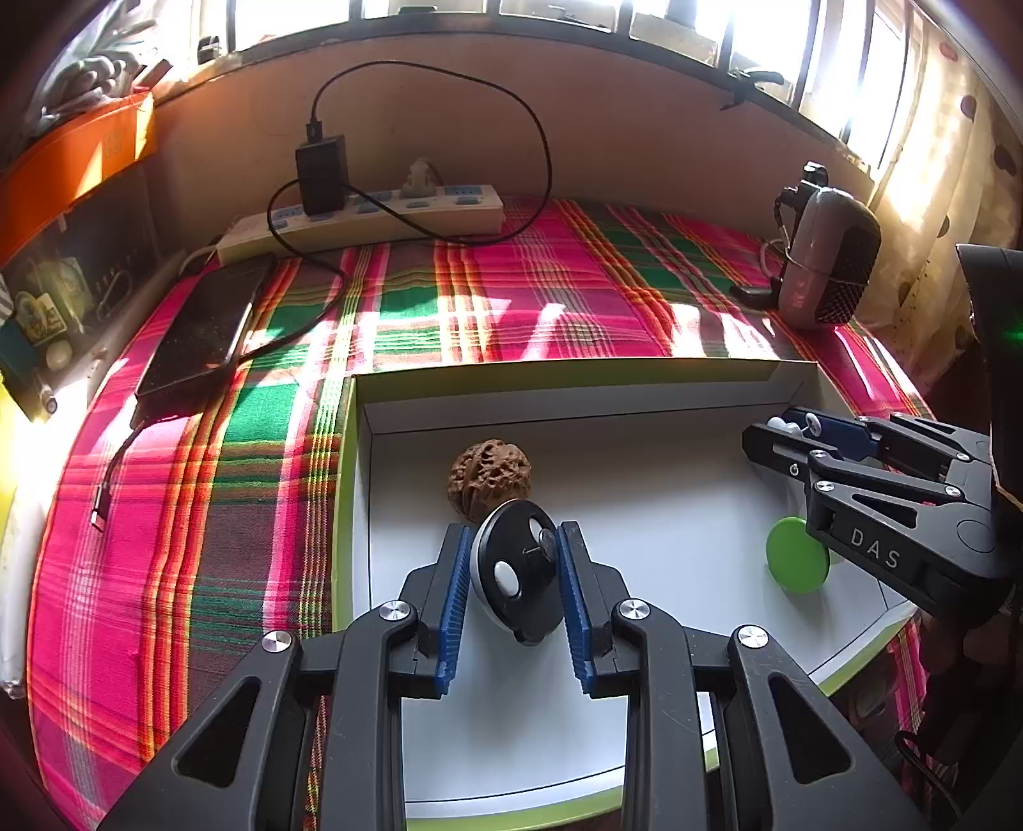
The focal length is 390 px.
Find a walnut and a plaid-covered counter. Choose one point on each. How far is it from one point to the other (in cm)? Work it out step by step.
Walnut: at (488, 470), depth ~ 12.7 cm
Plaid-covered counter: at (511, 300), depth ~ 23.2 cm
Gap across the image ~ 9.4 cm
Depth gap = 23.2 - 12.7 = 10.5 cm
Straight-line distance = sqrt(gap across the image**2 + depth gap**2) = sqrt(9.4**2 + 10.5**2) = 14.1 cm
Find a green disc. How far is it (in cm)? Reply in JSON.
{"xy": [796, 556], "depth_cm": 12.1}
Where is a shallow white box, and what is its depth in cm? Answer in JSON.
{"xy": [639, 421], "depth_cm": 17.7}
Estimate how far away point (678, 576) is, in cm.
13.3
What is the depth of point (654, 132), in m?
0.332
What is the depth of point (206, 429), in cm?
15.4
